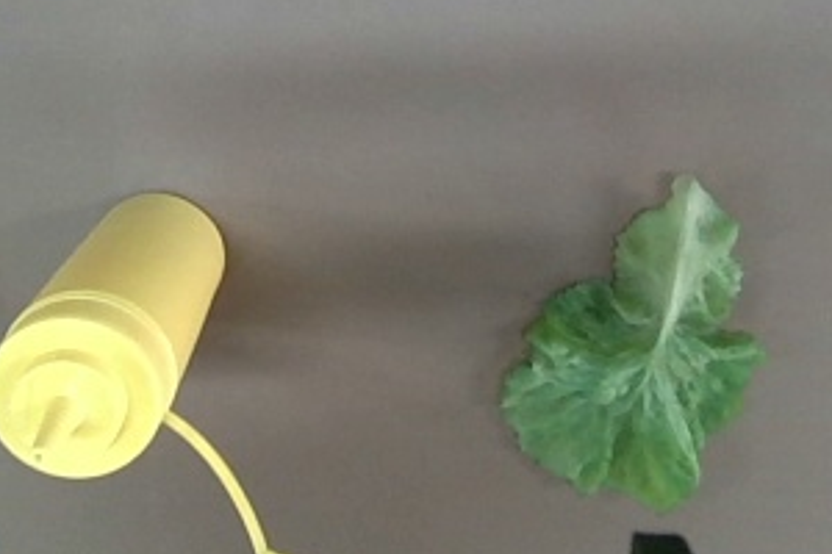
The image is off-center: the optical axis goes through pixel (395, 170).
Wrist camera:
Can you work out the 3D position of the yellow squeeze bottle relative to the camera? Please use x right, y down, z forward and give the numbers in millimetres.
(-102, 66, 360)
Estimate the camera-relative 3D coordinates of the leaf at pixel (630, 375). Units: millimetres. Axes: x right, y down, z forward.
(115, 100, 524)
